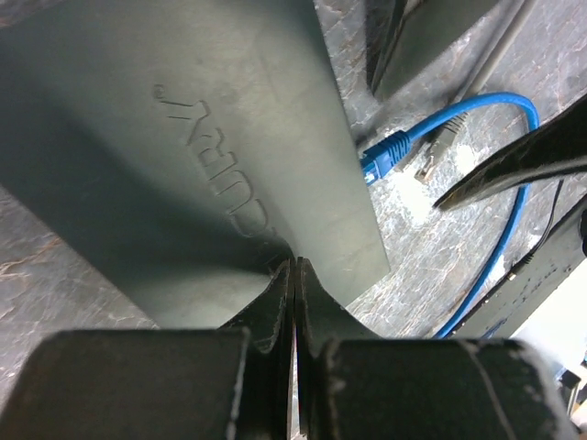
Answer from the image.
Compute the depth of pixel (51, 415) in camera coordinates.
2.9 cm
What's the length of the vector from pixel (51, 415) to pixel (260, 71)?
10.0 cm
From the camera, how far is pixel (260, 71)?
10.8 cm
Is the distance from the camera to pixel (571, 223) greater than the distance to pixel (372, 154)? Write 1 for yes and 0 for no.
1
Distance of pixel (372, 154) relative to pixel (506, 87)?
11.7 cm
